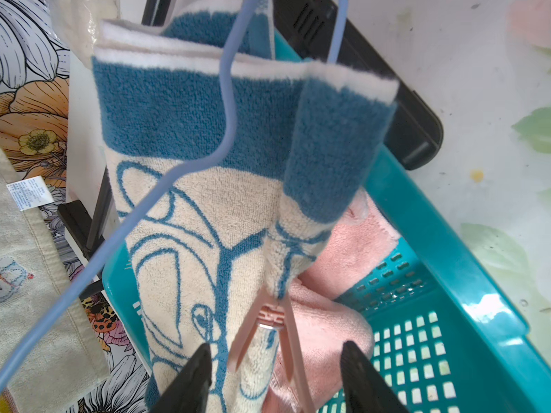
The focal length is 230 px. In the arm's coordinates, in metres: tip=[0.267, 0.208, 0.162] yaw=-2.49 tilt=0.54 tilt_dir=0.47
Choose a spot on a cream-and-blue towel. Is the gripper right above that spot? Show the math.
Cream-and-blue towel: at (241, 224)
Spot straight below the gripper: (353, 235)
Offset right in the image: about -0.053 m
Offset up in the image: about 0.026 m
Image right, in the arm's axes = (cos(yaw), sin(yaw)) = (cos(-2.49), sin(-2.49)) = (-0.795, -0.606)
Image up, in the arm's axes = (-sin(yaw), cos(yaw)) = (0.606, -0.795)
Move = offset right * image right + offset up * image up = -0.053 * (-0.795, -0.606) + 0.026 * (0.606, -0.795) = (0.058, 0.011) m
Goal = tip + move = (0.267, 0.208) + (0.058, 0.011) = (0.325, 0.219) m
Length of the move = sqrt(0.058^2 + 0.011^2) = 0.059 m
Lined up (within 0.02 m)? 0.059 >= 0.02, so no
